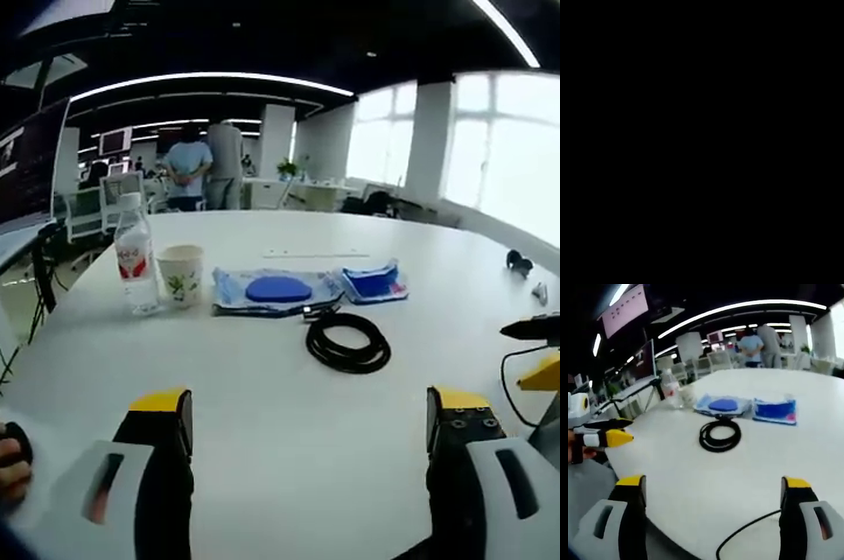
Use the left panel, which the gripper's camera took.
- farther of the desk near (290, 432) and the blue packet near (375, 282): The blue packet
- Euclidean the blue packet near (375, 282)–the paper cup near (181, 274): 0.34 m
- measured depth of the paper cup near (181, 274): 0.34 m
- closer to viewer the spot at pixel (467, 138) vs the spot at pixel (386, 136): The spot at pixel (467, 138)
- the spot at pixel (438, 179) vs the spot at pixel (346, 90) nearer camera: The spot at pixel (438, 179)
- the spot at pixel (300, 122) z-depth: 5.95 m
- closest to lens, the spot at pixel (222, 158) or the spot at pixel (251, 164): The spot at pixel (222, 158)
